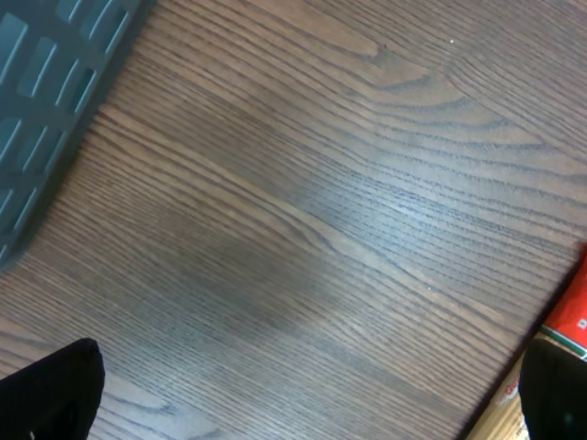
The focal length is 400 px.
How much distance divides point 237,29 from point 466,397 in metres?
0.302

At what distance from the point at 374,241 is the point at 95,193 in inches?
7.54

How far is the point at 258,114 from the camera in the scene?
0.268 m

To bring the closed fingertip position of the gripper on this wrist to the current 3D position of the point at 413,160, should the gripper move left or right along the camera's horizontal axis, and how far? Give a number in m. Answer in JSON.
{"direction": "right", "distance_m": 0.080}

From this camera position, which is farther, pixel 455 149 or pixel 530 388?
pixel 455 149

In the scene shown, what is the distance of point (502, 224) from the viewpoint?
10.73 inches

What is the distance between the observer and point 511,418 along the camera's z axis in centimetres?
25.9

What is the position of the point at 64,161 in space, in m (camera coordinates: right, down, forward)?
(-0.140, -0.035, 0.245)

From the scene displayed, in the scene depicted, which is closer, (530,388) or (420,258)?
(530,388)

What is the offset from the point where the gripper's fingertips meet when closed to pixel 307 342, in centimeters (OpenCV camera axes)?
(0.8, 5.2, 18.2)

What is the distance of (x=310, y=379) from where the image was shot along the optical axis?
278mm

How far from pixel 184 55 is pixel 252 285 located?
16.1 cm

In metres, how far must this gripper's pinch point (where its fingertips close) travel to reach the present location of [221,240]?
0.186

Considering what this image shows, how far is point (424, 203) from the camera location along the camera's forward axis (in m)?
0.272

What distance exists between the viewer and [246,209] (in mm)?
271

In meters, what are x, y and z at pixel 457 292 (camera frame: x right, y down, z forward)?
(0.116, 0.051, 0.275)

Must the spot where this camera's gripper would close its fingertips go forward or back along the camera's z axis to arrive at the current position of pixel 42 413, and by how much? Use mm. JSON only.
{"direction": "back", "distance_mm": 25}

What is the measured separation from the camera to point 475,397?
0.917 feet

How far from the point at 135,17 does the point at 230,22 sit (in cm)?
6.0

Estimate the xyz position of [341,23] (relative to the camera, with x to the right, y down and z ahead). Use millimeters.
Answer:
(32, -132, 265)

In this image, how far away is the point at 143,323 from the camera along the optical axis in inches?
10.85

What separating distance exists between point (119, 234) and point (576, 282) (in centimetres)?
31.2

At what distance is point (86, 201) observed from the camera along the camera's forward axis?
27.0cm

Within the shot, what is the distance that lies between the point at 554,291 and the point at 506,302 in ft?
0.117
